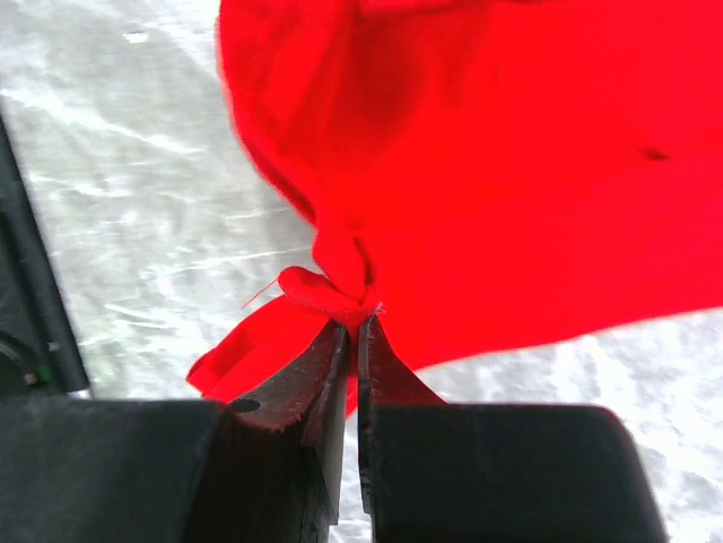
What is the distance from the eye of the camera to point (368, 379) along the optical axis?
89 mm

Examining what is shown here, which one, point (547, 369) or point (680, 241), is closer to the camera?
point (680, 241)

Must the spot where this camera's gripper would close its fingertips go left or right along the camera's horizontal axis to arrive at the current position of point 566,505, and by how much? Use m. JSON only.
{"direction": "right", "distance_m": 0.018}

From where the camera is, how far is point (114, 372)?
269 millimetres

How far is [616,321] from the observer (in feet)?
0.861

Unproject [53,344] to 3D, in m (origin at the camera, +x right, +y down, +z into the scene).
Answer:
(-0.187, 0.044, 0.260)

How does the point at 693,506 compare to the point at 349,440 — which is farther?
the point at 693,506

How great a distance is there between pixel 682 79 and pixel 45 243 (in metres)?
0.341

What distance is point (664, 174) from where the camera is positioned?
230mm

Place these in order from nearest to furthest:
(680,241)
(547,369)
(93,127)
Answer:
(93,127), (680,241), (547,369)

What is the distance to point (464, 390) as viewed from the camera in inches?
11.10

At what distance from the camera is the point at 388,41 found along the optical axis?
0.202 meters

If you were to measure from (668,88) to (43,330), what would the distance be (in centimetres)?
36.0

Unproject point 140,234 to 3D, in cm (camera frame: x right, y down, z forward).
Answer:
(-12.5, -1.9, 24.1)

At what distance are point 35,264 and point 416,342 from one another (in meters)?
0.216

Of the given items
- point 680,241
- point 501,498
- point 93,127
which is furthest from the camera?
point 680,241

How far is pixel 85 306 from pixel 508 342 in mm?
247

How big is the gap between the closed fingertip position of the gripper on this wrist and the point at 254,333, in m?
0.072

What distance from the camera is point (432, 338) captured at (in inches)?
9.97

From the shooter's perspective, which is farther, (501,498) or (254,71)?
(254,71)

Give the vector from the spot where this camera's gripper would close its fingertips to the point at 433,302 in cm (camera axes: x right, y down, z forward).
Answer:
(4.0, 0.0, 9.4)

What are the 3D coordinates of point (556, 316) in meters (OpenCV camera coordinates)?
(0.108, 0.027, 0.256)

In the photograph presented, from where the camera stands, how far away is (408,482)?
0.030 metres

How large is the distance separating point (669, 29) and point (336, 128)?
0.541 ft

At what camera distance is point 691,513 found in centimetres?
32.6

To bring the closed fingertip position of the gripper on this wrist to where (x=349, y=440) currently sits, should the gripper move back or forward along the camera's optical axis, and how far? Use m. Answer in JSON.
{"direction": "back", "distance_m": 0.106}

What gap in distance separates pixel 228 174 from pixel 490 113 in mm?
136
